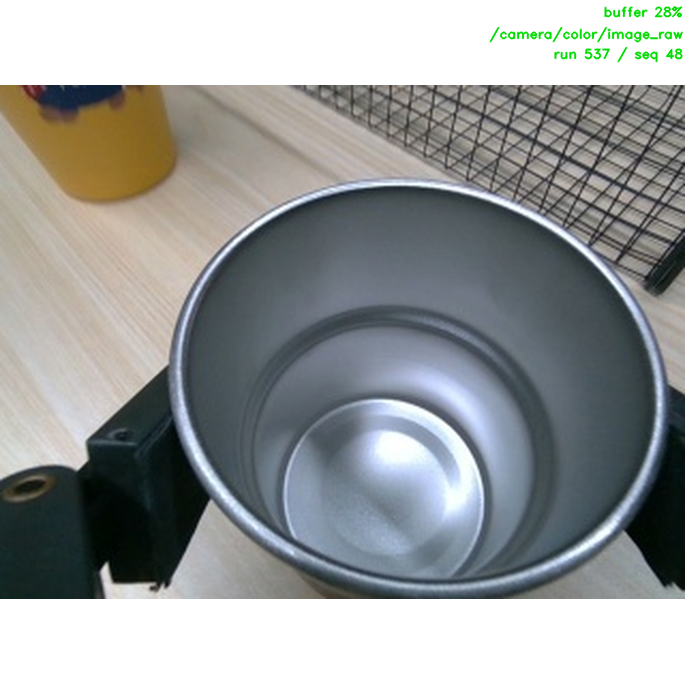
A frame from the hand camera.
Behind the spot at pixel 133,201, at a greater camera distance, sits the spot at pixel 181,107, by 4.6 cm.
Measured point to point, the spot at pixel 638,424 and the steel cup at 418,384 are 5.9 cm apart.
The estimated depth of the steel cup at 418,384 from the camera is 12.1 cm.
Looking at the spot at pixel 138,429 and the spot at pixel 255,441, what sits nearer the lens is the spot at pixel 138,429.
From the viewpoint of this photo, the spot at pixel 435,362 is 11.5 cm away.
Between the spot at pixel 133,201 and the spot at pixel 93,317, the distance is 6.9 cm.
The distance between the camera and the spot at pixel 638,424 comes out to 6.8 cm.
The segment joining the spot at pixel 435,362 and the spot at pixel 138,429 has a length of 7.2 cm.
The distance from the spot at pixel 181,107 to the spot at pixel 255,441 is 24.4 cm.
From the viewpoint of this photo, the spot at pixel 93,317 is 18.6 cm away.
